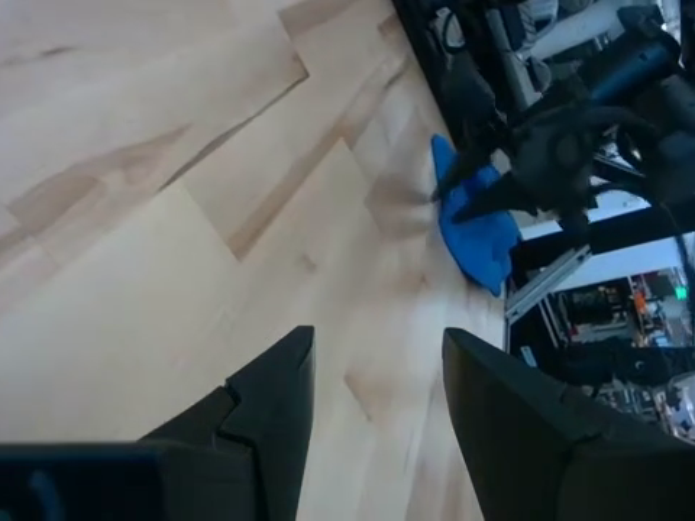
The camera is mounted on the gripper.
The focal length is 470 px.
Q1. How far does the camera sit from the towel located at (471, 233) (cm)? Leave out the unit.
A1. 46.6

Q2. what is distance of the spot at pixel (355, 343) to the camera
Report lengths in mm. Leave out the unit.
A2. 265

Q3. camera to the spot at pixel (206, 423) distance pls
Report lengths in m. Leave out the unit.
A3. 0.062

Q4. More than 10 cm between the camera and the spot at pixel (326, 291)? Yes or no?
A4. Yes.

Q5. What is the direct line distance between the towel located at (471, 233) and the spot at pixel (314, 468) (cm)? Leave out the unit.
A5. 31.5

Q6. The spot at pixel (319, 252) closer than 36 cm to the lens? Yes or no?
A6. Yes.

